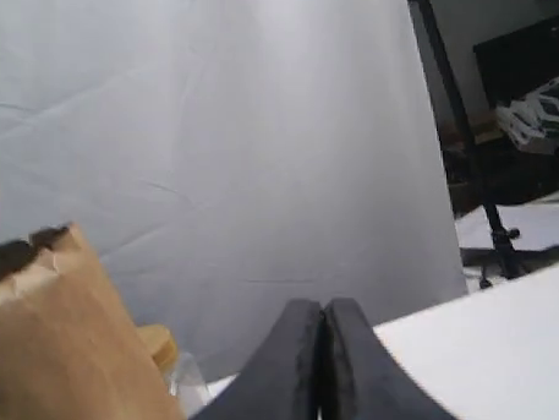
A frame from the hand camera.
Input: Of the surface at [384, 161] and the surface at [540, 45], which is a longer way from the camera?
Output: surface at [540, 45]
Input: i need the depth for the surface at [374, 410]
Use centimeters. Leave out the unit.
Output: 7.5
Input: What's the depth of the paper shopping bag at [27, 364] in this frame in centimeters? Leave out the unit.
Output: 26.3
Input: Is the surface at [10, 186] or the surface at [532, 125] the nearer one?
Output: surface at [10, 186]
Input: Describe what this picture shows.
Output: A dark gripper points over a white table with a brown paper bag on the left, a pale grey sheet hanging behind it, and a black pole and some clutter at the right.
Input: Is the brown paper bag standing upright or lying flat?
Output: Standing upright
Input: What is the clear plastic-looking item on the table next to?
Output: It is next to the brown paper bag, on its right side.
